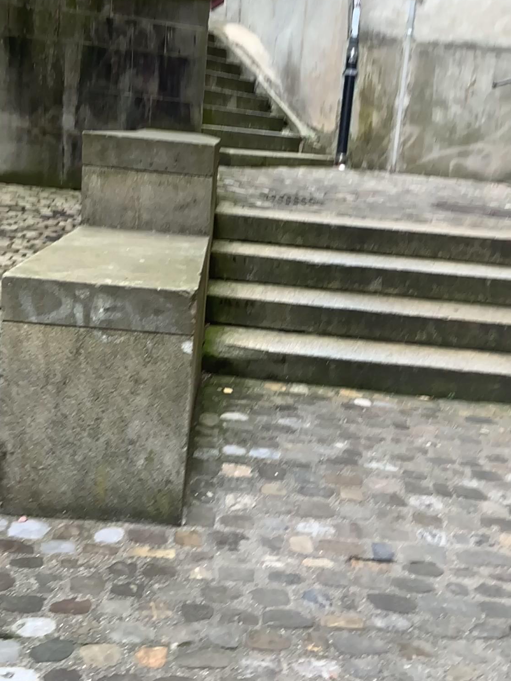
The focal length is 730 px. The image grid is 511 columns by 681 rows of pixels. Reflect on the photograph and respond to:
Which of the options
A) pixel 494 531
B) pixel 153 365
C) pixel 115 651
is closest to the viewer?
pixel 115 651

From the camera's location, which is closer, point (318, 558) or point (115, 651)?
point (115, 651)

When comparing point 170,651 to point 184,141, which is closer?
point 170,651

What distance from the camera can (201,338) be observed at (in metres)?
3.30

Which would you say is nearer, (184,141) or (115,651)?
(115,651)

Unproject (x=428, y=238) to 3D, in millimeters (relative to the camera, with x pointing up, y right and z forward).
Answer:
(548, 929, 3907)

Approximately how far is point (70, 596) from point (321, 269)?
2.34 metres

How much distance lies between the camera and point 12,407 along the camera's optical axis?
1937 millimetres

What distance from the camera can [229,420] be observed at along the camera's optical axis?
8.86 ft

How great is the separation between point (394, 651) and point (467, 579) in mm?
374

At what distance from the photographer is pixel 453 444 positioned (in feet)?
8.69

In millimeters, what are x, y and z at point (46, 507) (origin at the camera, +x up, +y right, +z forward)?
(-452, -568, 2009)

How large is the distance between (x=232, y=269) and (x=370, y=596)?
84.4 inches

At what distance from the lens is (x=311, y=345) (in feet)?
10.8

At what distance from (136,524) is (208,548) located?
21 centimetres

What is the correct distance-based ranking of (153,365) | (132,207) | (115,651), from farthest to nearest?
(132,207), (153,365), (115,651)

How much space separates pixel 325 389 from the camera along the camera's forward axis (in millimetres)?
3079

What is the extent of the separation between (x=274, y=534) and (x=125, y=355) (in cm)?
63

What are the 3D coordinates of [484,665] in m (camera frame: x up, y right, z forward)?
(-0.69, 0.48, 1.58)

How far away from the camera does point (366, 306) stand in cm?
350

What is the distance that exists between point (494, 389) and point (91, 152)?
195 centimetres

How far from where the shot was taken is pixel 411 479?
2378mm

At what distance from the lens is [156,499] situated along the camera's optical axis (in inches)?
79.2
